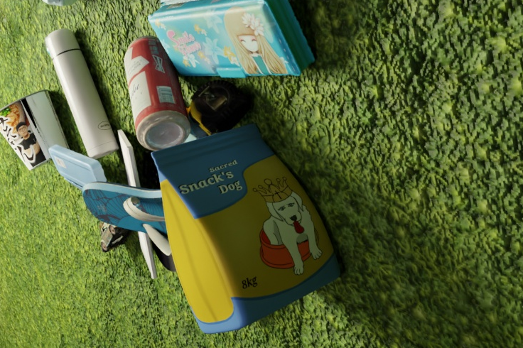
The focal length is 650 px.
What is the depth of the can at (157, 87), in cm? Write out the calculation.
Edges: (143, 36), (166, 148)
Real span across the line of sight ≈ 14.7 cm
Span in pixels = √((166 − 143)² + (148 − 36)²) = 114 px
Distance from the camera = focal length × real span / span in pixels = 650 × 14.7 / 114 = 83.8 cm
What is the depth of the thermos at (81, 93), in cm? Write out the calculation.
Edges: (56, 29), (105, 155)
Real span across the line of sight ≈ 22.7 cm
Span in pixels = √((105 − 56)² + (155 − 29)²) = 135 px
Distance from the camera = focal length × real span / span in pixels = 650 × 22.7 / 135 = 109.3 cm
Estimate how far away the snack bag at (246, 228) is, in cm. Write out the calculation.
Edges: (207, 136), (274, 312)
Real span across the line of sight ≈ 21.2 cm
Span in pixels = √((274 − 207)² + (312 − 136)²) = 188 px
Distance from the camera = focal length × real span / span in pixels = 650 × 21.2 / 188 = 73.3 cm
